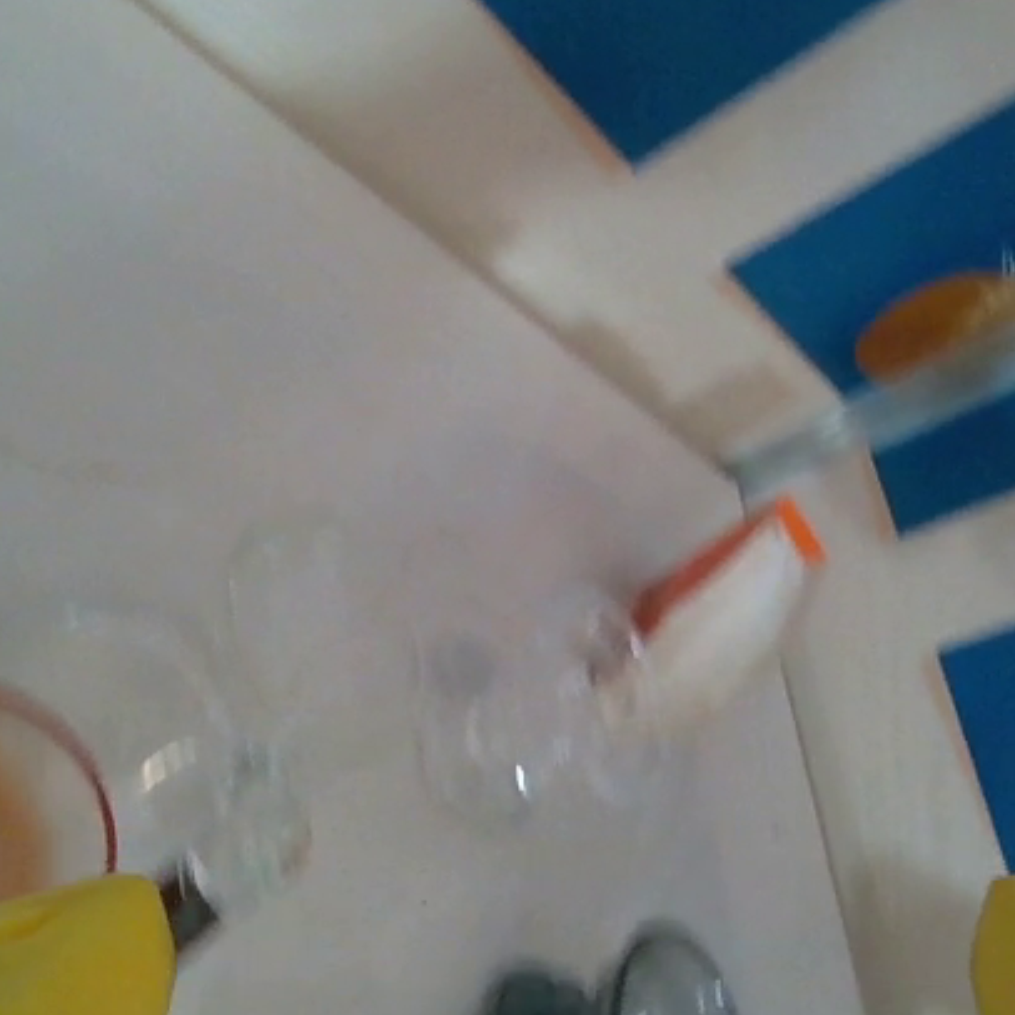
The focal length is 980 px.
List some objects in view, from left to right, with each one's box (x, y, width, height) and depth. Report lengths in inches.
- clear wine glass: [227, 504, 187, 272], 17.1 in
- clear wine glass: [414, 589, 252, 236], 22.1 in

